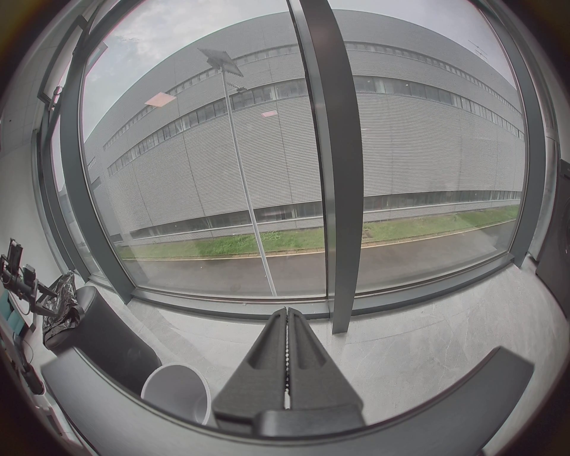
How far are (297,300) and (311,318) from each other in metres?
0.099

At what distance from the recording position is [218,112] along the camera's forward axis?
0.404 meters

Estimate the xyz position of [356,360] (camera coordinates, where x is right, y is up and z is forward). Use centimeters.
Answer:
(25.3, -46.1, 40.9)

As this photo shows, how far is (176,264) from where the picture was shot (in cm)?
70.5

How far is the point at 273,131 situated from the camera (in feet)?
1.377

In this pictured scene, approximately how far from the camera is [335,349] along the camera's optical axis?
46.8 centimetres

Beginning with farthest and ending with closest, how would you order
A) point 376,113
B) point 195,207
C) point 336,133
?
1. point 195,207
2. point 376,113
3. point 336,133

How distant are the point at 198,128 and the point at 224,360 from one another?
87.5 cm

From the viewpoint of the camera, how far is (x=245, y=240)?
0.595 metres

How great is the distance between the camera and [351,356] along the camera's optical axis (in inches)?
16.80

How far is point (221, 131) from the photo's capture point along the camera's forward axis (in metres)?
0.432

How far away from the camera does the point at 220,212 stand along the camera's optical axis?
0.557 m

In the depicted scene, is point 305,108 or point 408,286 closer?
point 305,108

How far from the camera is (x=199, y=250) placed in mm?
645

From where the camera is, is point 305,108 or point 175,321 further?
point 175,321

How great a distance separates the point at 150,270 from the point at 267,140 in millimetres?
1022

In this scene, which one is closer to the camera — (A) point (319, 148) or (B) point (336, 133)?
(B) point (336, 133)

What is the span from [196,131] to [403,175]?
734 millimetres

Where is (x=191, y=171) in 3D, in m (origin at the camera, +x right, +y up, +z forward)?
(-0.352, 0.217, 0.498)

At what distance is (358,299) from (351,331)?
15.6 centimetres

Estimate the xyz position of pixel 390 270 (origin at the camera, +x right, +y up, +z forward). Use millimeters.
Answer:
(469, -184, 591)

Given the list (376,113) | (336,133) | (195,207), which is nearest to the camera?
(336,133)

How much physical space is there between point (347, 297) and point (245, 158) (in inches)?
21.38
